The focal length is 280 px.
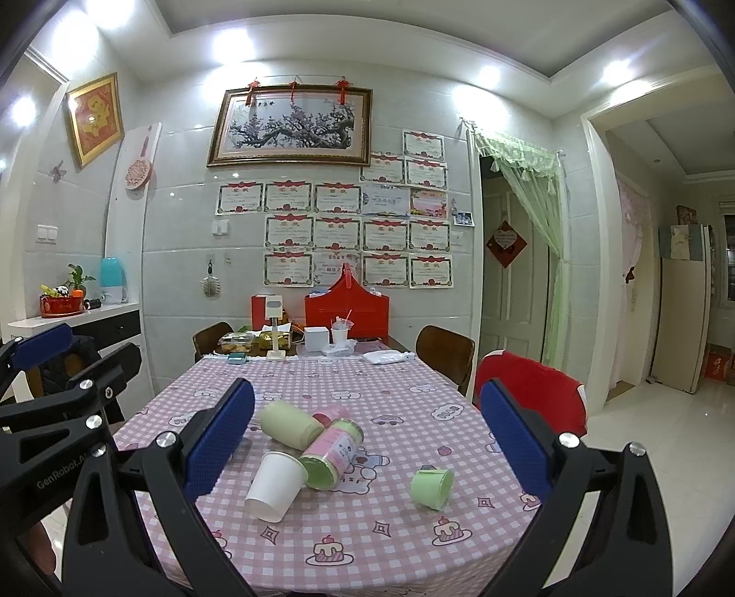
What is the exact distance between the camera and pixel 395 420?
0.599 meters

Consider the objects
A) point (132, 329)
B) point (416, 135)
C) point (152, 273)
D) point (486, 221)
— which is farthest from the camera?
point (486, 221)

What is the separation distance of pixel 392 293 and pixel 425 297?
0.669ft

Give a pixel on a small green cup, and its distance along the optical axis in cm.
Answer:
(432,487), 31.2 cm

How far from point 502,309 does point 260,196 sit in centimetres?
220.9

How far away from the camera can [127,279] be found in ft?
4.343

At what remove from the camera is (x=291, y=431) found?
45.3cm

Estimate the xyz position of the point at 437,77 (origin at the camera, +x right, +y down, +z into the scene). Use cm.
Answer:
(53.6, -166.6, 158.5)

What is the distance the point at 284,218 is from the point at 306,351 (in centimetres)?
79.7

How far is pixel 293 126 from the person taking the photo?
1.447m

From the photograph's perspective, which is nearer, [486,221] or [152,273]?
[152,273]

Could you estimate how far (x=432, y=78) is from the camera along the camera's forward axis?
1.579 meters

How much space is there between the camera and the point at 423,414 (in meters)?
0.624

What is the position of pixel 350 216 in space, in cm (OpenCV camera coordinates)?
(-8.5, -47.9, 157.2)

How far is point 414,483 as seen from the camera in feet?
1.087

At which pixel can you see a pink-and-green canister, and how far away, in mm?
(332, 455), 375 mm

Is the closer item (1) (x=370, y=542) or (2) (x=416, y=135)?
(1) (x=370, y=542)

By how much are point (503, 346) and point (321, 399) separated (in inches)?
87.65

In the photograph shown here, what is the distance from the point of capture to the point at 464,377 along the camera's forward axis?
0.984 metres
